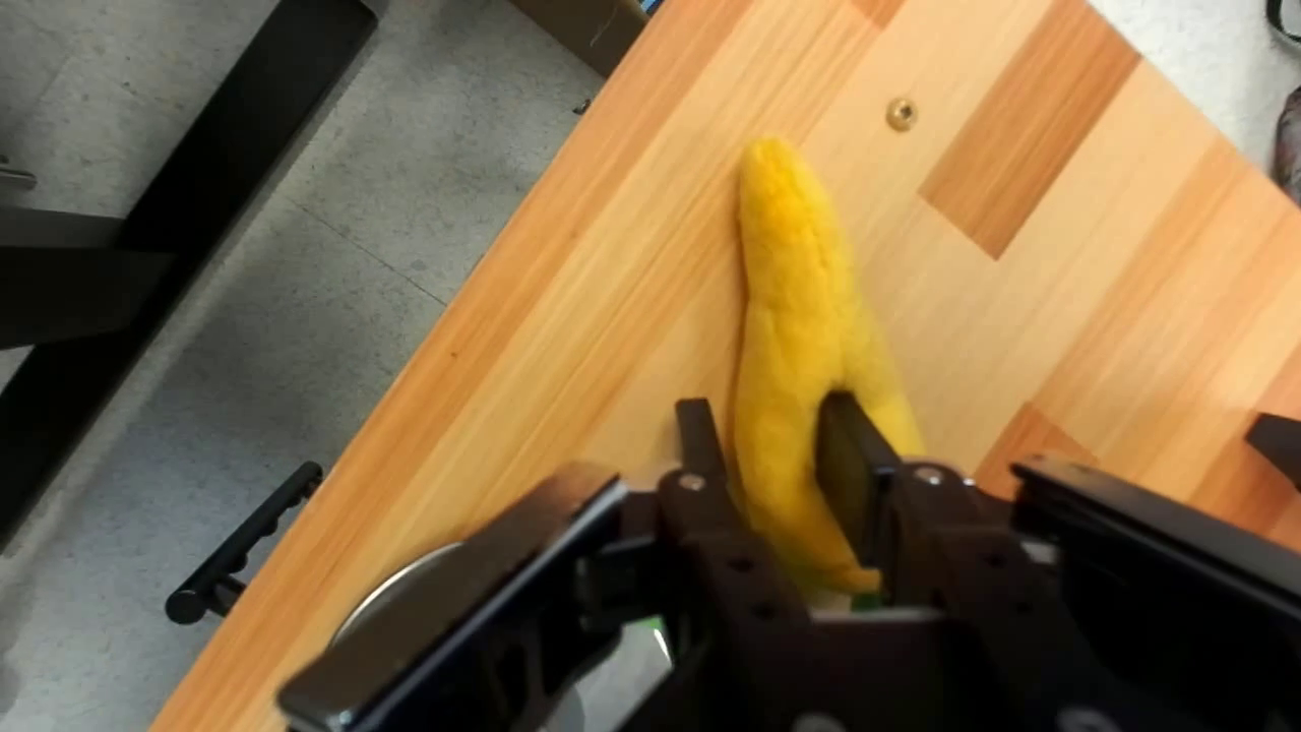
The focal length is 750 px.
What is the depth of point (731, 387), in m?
0.186
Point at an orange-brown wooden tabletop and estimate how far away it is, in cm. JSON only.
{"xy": [620, 337], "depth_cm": 18.2}
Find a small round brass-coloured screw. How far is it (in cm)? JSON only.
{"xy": [901, 114], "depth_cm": 18.7}
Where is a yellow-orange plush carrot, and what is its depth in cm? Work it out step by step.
Position in the image: (799, 295)
Opposite edges: (738, 364), (893, 369)
Apparent size = sqrt((893 - 738)**2 + (369 - 364)**2) = 155 px
Real size ~ 3.6 cm
Distance = focal length * real size / apparent size = 750 * 3.6 / 155 = 17.4 cm
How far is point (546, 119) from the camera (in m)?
0.723
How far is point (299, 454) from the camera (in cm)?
72.6
